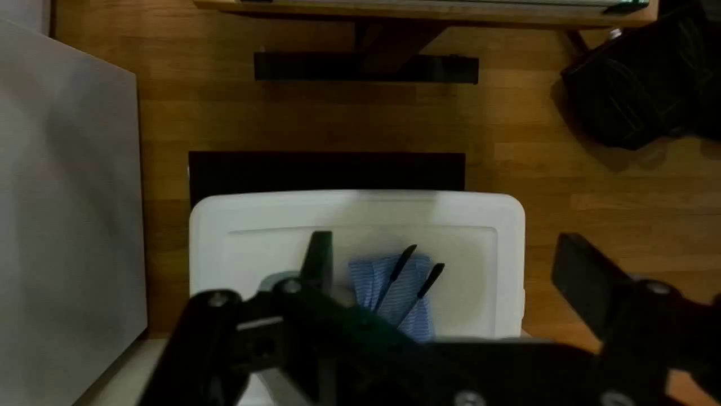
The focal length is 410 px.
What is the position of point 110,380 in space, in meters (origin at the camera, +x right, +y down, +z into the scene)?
(-0.624, 0.437, 1.026)

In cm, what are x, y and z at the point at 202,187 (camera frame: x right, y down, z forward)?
(-30.8, -3.3, 79.7)

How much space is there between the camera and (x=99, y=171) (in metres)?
0.957

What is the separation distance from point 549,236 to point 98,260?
1301mm

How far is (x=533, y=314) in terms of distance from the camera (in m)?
1.396

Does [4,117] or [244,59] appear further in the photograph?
[244,59]

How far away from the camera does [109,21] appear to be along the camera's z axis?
1143mm

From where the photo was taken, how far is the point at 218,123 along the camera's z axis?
120.6cm

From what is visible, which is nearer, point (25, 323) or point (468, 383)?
point (468, 383)

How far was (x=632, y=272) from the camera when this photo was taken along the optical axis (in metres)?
1.427

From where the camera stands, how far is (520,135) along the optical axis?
4.383 ft

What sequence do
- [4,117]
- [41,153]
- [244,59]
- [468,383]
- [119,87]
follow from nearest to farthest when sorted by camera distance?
[468,383] < [4,117] < [41,153] < [119,87] < [244,59]

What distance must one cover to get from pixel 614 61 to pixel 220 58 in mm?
1144

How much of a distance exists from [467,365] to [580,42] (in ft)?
4.921

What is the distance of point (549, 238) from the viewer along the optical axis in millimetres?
1378

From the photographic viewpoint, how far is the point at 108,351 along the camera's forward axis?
99.6 cm

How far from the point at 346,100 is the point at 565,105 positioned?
2.357ft

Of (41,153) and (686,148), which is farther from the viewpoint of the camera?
(686,148)

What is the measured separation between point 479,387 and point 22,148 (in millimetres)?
887

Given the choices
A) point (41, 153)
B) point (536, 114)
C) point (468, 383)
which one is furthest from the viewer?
point (536, 114)

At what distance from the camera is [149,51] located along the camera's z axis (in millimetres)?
1163

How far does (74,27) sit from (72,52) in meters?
0.378

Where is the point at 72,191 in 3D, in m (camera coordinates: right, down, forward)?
(-0.594, -0.027, 0.848)
